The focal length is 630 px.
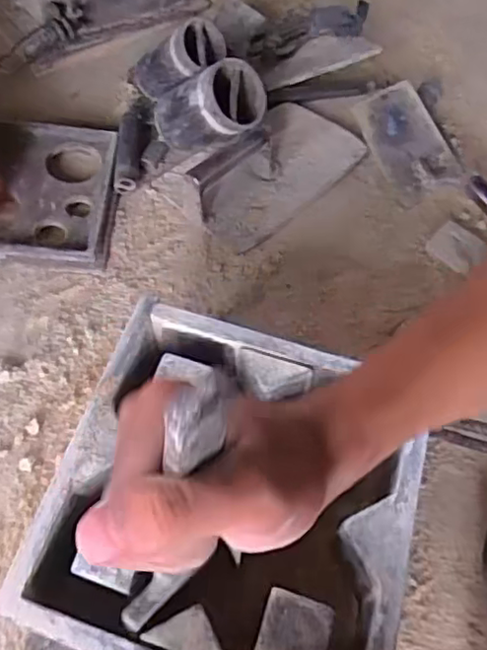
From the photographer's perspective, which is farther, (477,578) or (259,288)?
(259,288)

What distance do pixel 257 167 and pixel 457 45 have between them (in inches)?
15.28

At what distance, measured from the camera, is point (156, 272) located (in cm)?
64.6

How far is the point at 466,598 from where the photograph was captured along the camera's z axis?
1.684 feet

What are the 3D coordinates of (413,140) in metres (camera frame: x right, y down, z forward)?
(0.203, -0.220, 0.744)

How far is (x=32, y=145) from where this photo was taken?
2.305 feet

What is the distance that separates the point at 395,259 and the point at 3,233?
42.0 centimetres

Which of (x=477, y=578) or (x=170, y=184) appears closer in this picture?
(x=477, y=578)

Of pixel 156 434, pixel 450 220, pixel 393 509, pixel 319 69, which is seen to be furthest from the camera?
pixel 319 69

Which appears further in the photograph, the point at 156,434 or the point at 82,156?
the point at 82,156

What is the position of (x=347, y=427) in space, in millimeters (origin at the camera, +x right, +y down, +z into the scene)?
(42, 41, 259)

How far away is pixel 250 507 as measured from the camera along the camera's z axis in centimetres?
20.7

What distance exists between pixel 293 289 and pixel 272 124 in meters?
0.23

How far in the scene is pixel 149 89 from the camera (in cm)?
72.7

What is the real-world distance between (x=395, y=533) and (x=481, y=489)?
177 mm

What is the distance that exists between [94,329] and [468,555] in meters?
0.38

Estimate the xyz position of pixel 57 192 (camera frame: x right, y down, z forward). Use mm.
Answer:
(-204, -145, 675)

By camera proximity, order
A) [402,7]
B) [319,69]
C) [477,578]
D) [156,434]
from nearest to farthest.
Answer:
[156,434]
[477,578]
[319,69]
[402,7]

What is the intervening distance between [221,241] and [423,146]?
28.4 centimetres

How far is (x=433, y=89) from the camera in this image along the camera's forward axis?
0.80 m

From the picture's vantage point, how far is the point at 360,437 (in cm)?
26.1

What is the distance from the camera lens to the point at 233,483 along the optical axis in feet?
0.67

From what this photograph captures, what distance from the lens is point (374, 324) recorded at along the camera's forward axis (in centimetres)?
63.3
